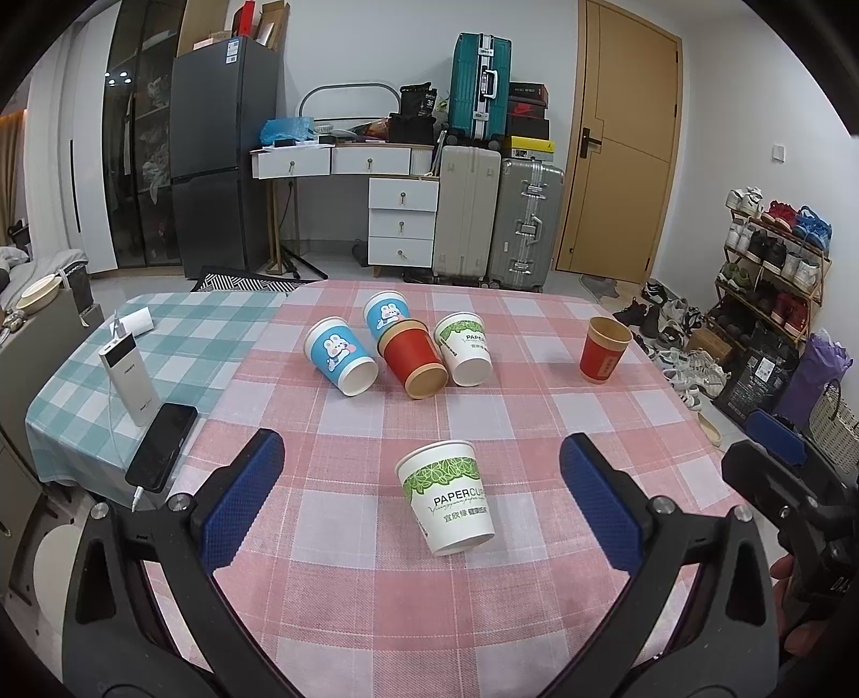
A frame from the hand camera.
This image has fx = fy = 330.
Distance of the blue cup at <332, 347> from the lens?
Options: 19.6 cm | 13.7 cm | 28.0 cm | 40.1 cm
40.1 cm

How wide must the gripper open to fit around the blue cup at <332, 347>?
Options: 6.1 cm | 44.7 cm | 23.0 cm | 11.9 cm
6.1 cm

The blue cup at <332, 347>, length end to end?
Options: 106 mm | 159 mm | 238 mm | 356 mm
106 mm

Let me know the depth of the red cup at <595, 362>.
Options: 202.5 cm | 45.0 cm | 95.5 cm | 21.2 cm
45.0 cm

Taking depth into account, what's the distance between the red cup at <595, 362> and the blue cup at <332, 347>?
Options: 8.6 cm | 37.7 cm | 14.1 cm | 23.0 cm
37.7 cm

